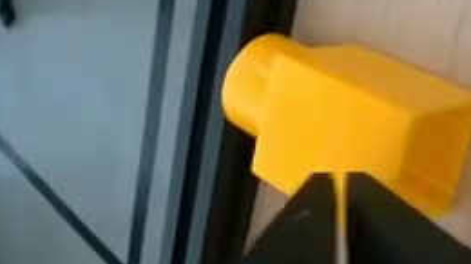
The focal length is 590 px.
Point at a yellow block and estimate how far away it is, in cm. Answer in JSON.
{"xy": [343, 111], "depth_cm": 11.8}
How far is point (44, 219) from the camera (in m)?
2.249
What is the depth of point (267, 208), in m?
0.176
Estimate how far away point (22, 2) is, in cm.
208.0
